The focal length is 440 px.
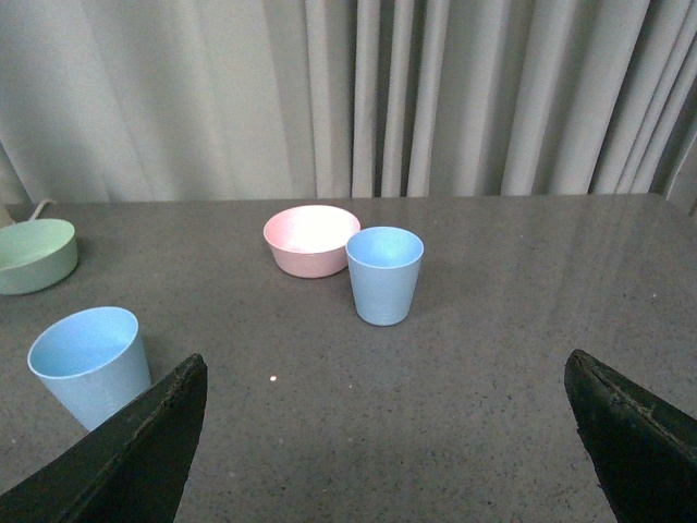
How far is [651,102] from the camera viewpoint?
0.61m

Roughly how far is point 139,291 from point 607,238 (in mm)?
620

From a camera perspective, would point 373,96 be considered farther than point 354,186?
No

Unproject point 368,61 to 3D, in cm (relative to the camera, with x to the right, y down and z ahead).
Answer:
(2.7, -27.7, 58.3)

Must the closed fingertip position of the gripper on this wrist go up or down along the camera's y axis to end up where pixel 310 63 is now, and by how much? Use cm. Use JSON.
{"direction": "up", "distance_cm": 29.8}

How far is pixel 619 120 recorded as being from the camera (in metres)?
0.64

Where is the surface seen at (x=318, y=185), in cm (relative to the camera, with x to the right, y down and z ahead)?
(-5.0, -13.2, 71.0)

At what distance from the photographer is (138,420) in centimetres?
7.5

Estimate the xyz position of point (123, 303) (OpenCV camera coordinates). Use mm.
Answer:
(-259, 42, 496)

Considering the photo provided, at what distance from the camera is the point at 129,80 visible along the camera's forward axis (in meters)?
0.62

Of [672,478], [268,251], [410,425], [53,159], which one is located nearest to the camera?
[672,478]

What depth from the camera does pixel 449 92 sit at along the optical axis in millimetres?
633

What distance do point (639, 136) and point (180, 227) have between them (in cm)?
70.5

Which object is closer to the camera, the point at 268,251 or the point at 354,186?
the point at 268,251

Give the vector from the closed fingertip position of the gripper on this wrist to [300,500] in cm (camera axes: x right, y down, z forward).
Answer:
(-4.2, 14.2, 20.2)

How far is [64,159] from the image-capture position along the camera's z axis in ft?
2.33

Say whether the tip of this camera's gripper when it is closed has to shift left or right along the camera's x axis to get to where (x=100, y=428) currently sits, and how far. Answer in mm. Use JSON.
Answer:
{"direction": "left", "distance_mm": 50}

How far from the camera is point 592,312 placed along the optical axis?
0.47 meters

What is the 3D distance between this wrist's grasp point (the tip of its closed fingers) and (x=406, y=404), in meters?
0.29

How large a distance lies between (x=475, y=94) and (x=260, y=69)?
12.29 inches

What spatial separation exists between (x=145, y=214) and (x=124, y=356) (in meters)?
0.42

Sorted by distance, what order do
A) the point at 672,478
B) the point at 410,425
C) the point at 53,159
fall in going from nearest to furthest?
the point at 672,478, the point at 410,425, the point at 53,159

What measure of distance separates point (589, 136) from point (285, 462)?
0.63 meters

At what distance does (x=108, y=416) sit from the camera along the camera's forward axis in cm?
34.2

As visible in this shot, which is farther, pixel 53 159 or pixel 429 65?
pixel 53 159

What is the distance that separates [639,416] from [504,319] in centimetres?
40.1

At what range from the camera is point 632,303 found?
0.48m
